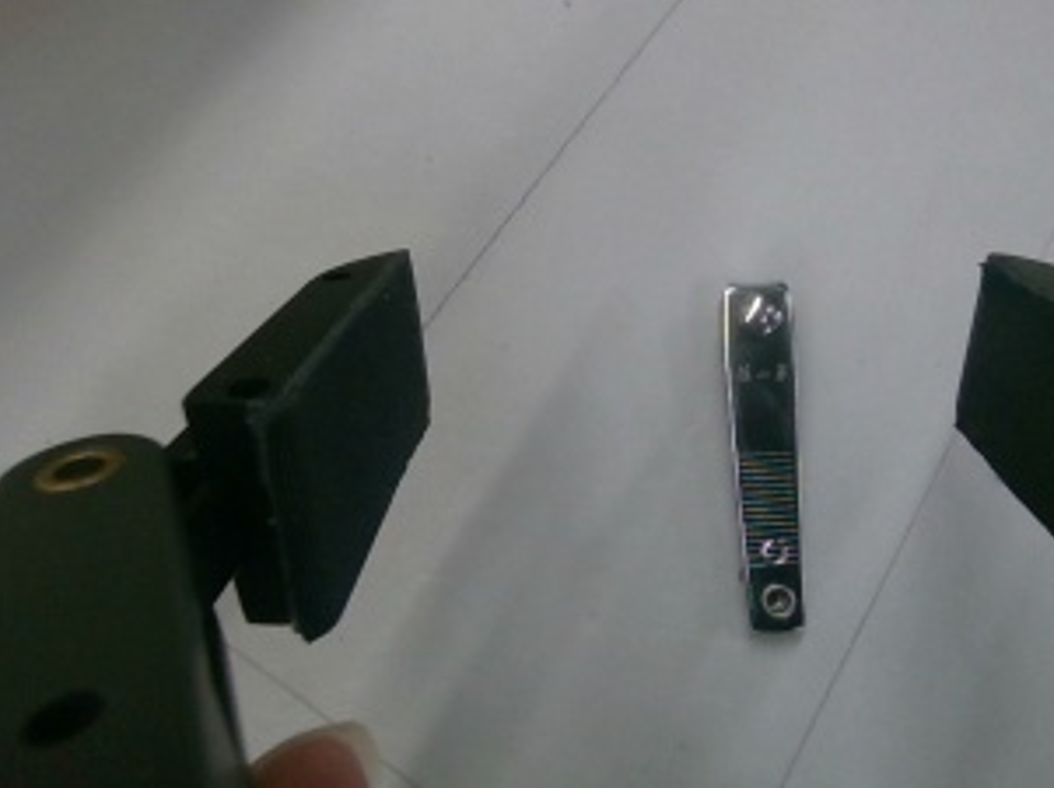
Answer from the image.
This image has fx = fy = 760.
(1) How wide is the nail clipper, so I know how far to open the claw, in inches?
Solution: 0.4 inches
(2) depth of the nail clipper
Give it in inches.
Solution: Maybe 4.9 inches.
(3) Can u tell how long the nail clipper is
Give it in inches.
Solution: Best guess, 2.2 inches.
